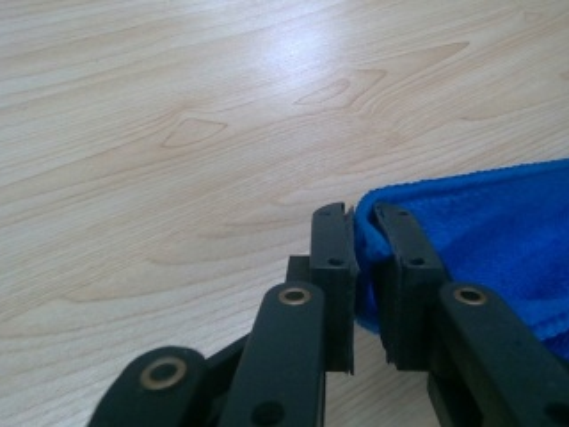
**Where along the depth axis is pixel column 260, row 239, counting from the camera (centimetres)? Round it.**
The depth is 16 centimetres.

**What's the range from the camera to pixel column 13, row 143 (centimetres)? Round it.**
About 18 centimetres from the camera.

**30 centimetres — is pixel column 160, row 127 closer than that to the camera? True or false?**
True

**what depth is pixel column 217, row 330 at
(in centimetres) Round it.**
The depth is 14 centimetres.

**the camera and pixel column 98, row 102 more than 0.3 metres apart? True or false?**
False

